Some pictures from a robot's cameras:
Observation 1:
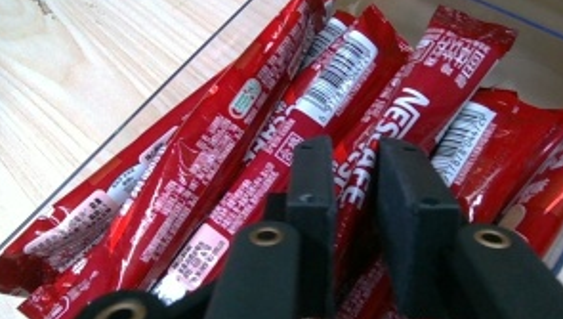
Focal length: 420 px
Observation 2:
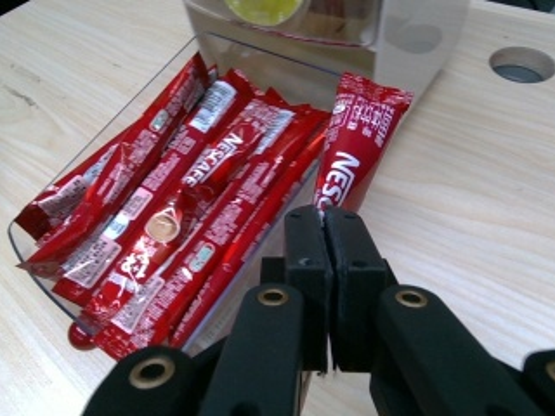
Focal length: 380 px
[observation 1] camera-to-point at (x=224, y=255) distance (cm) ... 12.0
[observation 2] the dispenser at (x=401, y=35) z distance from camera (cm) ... 18.0
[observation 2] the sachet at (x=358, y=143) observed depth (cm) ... 11.7
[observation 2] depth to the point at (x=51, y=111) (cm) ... 34.1
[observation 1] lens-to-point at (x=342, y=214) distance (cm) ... 8.6
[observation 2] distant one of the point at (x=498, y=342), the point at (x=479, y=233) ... point at (x=479, y=233)
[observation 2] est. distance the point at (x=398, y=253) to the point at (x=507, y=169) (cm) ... 9.9
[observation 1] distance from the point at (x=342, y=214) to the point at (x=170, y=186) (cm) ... 5.5
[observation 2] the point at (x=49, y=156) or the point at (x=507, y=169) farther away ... point at (x=49, y=156)
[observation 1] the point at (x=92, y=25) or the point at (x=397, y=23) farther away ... point at (x=92, y=25)
